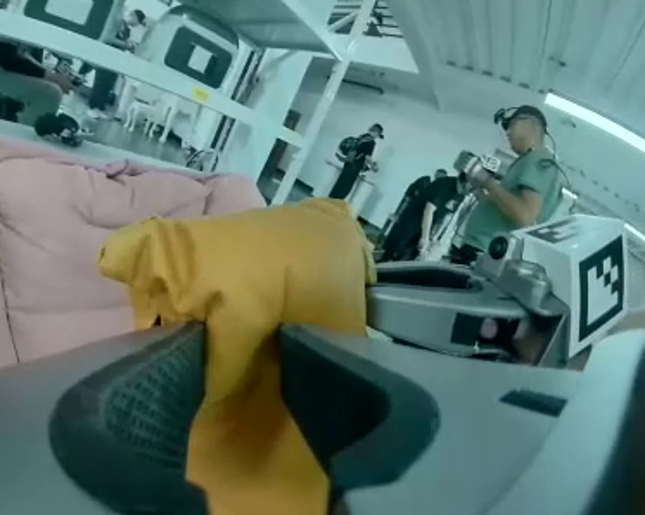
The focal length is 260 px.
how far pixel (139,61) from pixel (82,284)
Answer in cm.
I'd say 55.8 cm.
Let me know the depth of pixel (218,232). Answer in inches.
About 4.5 in from the camera.
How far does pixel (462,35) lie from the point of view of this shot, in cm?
Close to 237.2 cm.
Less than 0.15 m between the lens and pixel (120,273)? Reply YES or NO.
YES
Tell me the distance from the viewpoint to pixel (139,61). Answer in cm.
It's 41.1 cm away.
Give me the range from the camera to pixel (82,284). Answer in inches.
Roughly 10.7 in.
